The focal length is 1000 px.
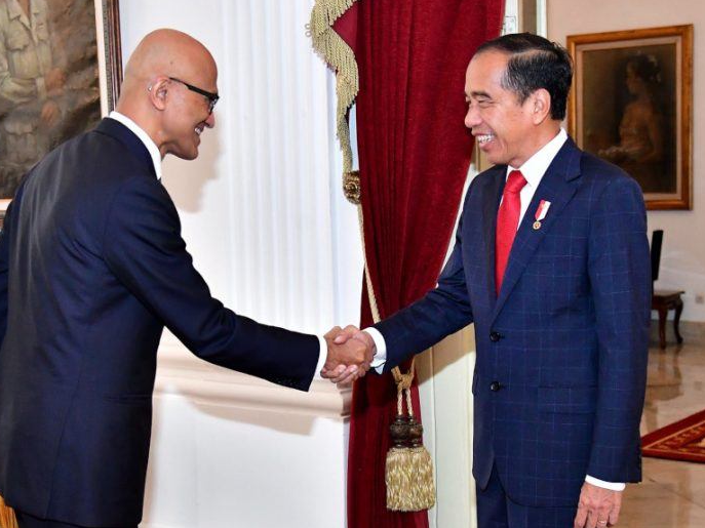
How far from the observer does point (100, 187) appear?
252 cm

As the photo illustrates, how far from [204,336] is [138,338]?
205 mm

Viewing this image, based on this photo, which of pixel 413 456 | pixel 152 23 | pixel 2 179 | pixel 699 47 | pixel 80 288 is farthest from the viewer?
pixel 699 47

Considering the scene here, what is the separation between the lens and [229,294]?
413 cm

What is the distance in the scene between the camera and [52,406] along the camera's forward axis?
8.30 feet

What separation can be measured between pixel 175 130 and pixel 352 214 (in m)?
1.19

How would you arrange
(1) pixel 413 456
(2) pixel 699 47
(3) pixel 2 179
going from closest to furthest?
(1) pixel 413 456
(3) pixel 2 179
(2) pixel 699 47

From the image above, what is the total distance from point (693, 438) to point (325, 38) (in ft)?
14.8

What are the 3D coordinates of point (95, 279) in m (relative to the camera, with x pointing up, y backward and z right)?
(-0.04, -2.52, -0.65)

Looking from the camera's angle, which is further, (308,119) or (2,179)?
(2,179)

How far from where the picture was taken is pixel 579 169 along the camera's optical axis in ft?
8.51

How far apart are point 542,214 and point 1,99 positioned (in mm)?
3368

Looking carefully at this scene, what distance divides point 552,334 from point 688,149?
8771 millimetres

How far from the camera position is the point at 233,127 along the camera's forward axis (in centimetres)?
403

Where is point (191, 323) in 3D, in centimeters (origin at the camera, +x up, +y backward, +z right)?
(-16, -268, -43)

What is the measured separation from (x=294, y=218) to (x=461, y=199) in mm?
708

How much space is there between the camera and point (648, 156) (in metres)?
11.0

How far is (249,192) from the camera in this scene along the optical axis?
13.2ft

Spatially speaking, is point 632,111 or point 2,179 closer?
point 2,179

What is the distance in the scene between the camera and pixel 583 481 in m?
2.60

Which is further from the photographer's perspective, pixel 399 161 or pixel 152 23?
pixel 152 23

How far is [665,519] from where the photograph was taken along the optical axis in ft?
17.4

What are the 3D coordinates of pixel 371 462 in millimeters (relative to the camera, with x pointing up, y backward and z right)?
(-730, -3667, 72)
